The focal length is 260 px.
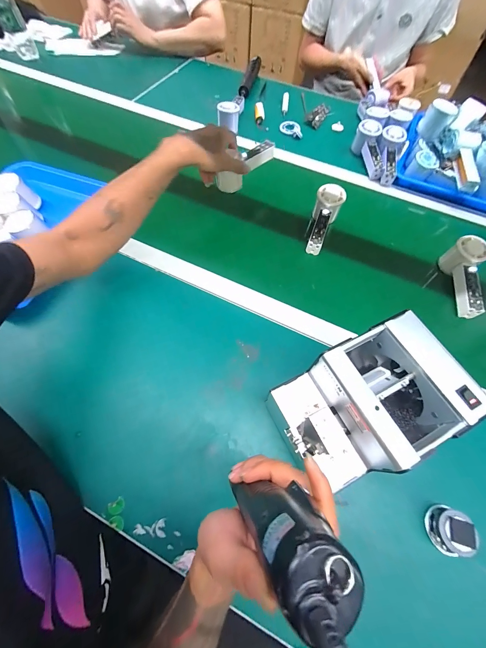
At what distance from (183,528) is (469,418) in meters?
0.335

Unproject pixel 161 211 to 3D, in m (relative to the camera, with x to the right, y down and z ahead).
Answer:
(-0.175, -0.243, 0.568)

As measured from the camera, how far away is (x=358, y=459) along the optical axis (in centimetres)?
28.7

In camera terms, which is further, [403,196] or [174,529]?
[403,196]

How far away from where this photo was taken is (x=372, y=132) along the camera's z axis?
2.165 ft

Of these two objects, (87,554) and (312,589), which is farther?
(87,554)

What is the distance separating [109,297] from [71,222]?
0.456 ft

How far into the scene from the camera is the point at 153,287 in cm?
48.6

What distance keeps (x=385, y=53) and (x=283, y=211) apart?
92.0 centimetres

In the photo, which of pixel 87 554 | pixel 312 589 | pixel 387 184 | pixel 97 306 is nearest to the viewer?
pixel 312 589

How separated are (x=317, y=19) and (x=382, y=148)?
2.306 ft

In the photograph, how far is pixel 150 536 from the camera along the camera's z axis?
31.7 centimetres

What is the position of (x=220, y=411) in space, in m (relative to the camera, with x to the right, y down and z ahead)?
(-0.033, 0.128, 0.386)

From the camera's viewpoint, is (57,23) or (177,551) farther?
(57,23)

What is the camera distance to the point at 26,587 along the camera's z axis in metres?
0.214

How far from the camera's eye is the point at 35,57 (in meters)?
0.902

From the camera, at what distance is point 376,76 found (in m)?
0.871

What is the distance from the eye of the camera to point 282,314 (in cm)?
46.4

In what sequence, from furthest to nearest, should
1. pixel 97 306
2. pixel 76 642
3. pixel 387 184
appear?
pixel 387 184 → pixel 97 306 → pixel 76 642

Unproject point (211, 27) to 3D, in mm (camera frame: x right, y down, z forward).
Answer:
(-107, -1017, 905)

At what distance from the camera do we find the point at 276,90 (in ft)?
2.773

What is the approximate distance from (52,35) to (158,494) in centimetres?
155.8

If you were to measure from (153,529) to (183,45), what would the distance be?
4.470 ft
